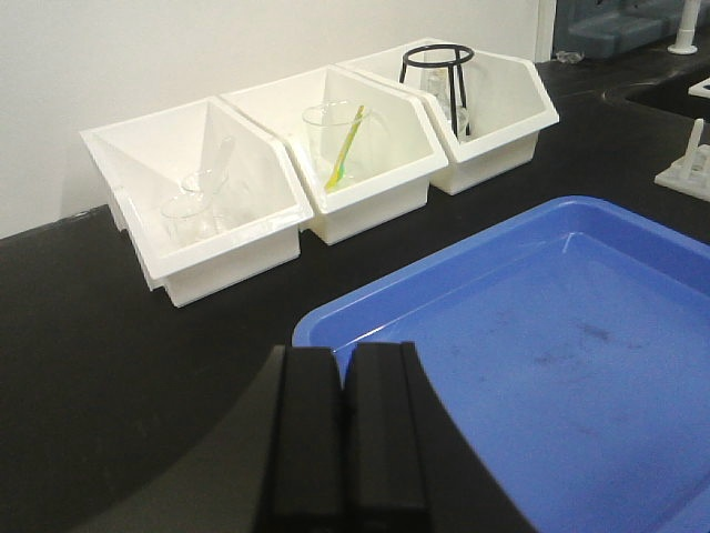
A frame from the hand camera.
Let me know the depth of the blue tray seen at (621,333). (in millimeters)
It's about 426 millimeters away.
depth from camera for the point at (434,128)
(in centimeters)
58.4 centimeters or so.
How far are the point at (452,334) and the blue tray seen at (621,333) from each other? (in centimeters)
Around 12.8 centimeters, point to point.
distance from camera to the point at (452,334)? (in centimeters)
Around 44.1 centimeters.
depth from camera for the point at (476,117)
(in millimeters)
It's 731 millimeters away.
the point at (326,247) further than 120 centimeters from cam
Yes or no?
no
